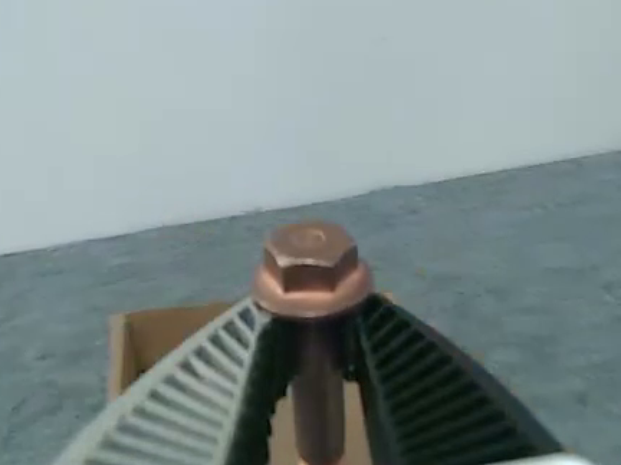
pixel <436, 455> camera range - 0.08 metres.
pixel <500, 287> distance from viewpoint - 0.41 metres.
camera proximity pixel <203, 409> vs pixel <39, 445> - Pixel <203, 409>.
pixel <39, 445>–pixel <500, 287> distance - 0.27 metres.
